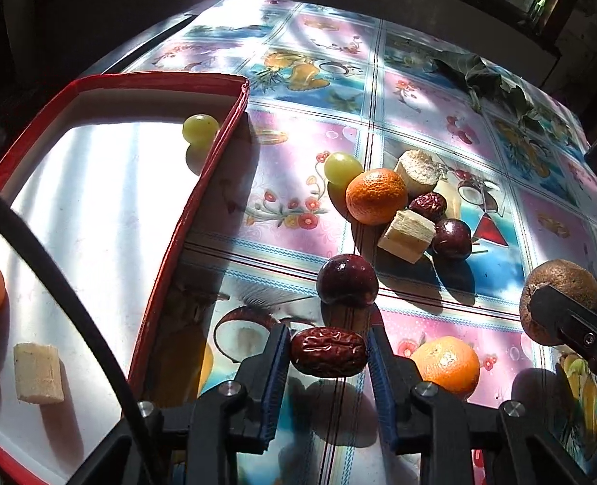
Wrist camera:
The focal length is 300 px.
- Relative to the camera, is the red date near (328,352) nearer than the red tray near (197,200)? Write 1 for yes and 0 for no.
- 1
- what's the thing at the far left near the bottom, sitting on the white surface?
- it's a small pale cream-colored cube.
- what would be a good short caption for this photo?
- robot gripper picking up dried fruit
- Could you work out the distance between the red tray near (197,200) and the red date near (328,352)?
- about 99 millimeters
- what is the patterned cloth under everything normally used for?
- covering and protecting a table
